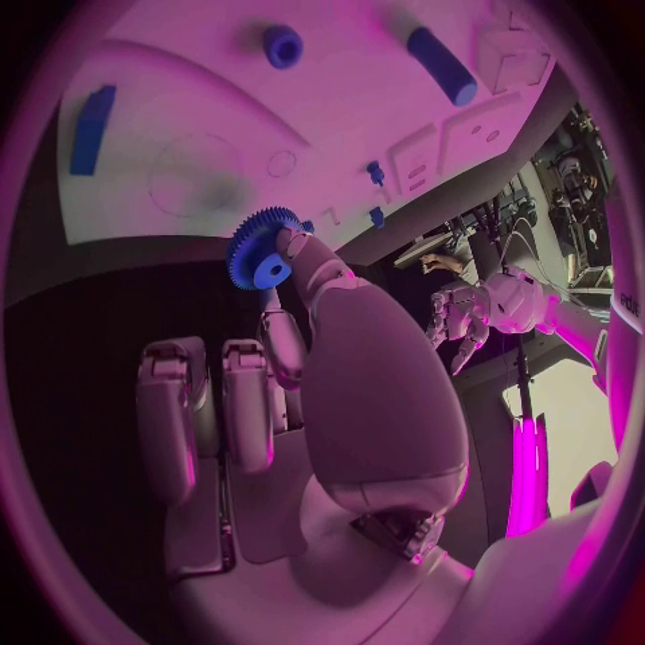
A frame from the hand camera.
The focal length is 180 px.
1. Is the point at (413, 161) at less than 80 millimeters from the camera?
Nope.
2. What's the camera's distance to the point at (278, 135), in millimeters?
93 millimeters.
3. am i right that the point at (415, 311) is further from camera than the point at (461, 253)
Yep.
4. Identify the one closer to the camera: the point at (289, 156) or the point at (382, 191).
The point at (289, 156).
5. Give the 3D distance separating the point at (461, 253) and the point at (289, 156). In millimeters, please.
1851 millimeters.
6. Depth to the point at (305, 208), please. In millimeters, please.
189 millimeters.
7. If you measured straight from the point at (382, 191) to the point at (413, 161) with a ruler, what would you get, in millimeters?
58 millimeters.
